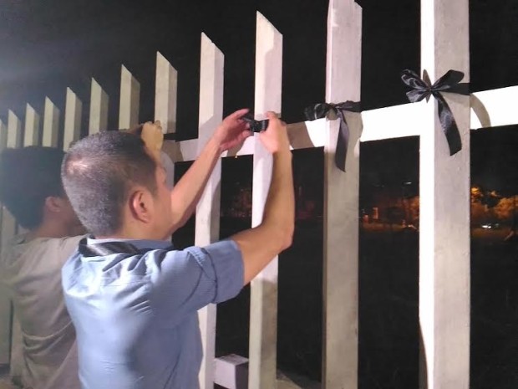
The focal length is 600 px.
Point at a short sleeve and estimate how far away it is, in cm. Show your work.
Location: (195, 276)
Opposite edges: (153, 287), (242, 264)
Apparent size = sqrt((242 - 153)**2 + (287 - 264)**2) = 92 px
Actual size ~ 18.4 cm
Depth = focal length * actual size / apparent size = 600 * 18.4 / 92 = 120.0 cm
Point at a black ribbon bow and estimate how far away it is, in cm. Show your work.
Location: (443, 105)
Opposite edges: (411, 70), (461, 148)
Apparent size = sqrt((461 - 411)**2 + (148 - 70)**2) = 93 px
Actual size ~ 17.6 cm
Depth = focal length * actual size / apparent size = 600 * 17.6 / 93 = 113.5 cm
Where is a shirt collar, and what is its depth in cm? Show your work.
Location: (134, 243)
Opposite edges: (86, 239), (172, 244)
Apparent size = sqrt((172 - 86)**2 + (244 - 239)**2) = 86 px
Actual size ~ 18.7 cm
Depth = focal length * actual size / apparent size = 600 * 18.7 / 86 = 130.5 cm
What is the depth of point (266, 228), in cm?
126.9
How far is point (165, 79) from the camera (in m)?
1.732
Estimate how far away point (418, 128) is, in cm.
119.6
